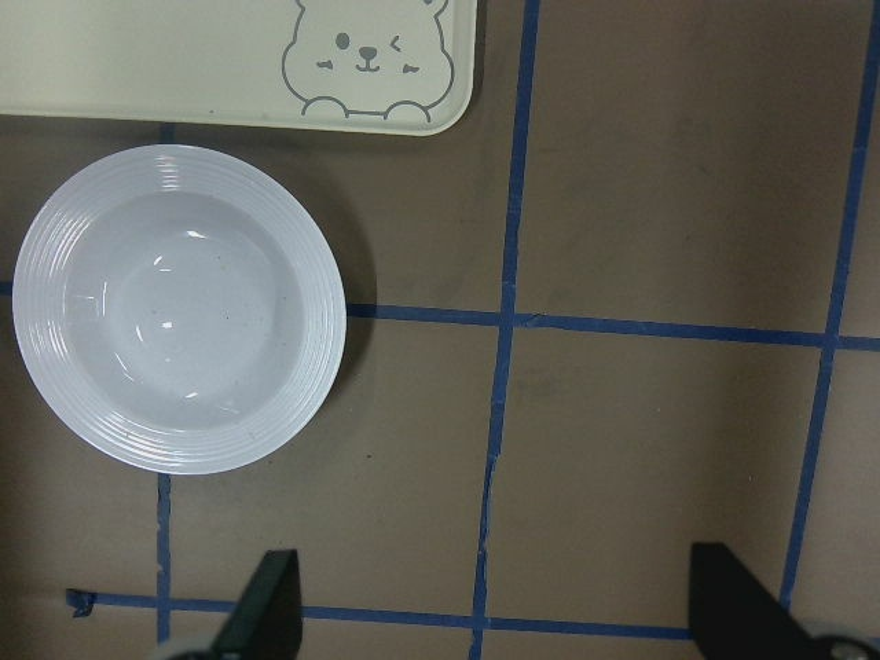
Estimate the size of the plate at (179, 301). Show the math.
Actual size ≈ 22.0 cm
Edges: (14, 310), (344, 310)
Size in pixels = 344 - 14 = 330 px
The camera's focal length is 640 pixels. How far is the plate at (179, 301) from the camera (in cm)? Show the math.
Distance = focal length × actual size / size in pixels = 640 × 22.0 / 330 = 42.7 cm
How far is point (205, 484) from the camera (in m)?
0.48
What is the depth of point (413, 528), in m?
0.48
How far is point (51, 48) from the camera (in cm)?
42.9
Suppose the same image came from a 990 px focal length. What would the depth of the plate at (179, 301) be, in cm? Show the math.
Distance = focal length × actual size / size in pixels = 990 × 22.0 / 330 = 66.0 cm
